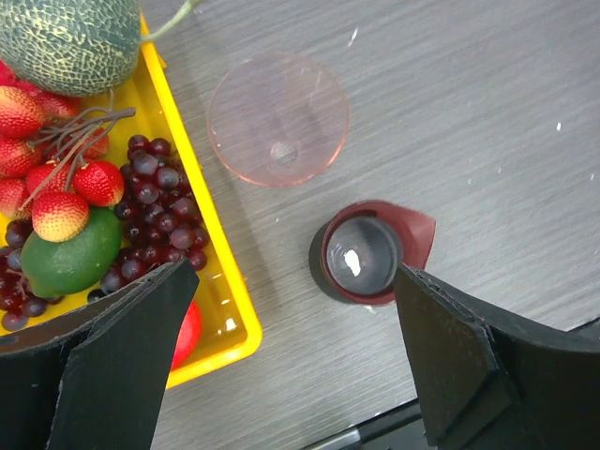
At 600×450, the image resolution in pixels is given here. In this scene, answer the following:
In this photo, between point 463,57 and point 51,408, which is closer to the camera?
point 51,408

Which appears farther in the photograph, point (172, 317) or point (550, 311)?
point (550, 311)

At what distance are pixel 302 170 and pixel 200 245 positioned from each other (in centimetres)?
13.0

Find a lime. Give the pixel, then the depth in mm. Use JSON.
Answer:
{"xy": [70, 258], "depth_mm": 291}

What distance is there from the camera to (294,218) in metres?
0.383

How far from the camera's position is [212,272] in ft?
1.225

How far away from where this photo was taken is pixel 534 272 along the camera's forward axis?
0.370 metres

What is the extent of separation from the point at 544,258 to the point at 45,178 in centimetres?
46.2

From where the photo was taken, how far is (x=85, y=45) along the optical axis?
271 millimetres

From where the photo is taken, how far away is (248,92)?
40.0cm

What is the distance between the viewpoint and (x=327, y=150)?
1.282ft

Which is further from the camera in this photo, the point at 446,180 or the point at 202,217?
the point at 446,180

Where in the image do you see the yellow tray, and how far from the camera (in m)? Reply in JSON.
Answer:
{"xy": [225, 301], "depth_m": 0.371}

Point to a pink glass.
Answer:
(277, 117)

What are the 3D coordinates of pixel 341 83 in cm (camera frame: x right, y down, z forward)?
(4.4, -15.6, 39.9)

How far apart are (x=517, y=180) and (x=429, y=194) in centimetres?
9.4

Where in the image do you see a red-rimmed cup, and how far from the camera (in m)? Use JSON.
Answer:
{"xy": [364, 255], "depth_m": 0.376}

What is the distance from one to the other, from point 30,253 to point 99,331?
10.53 inches

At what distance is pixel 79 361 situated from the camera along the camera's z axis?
7.4 centimetres

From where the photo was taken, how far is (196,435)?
360 millimetres

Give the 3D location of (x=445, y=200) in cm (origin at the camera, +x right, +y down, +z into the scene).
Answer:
(15.0, -2.8, 38.1)
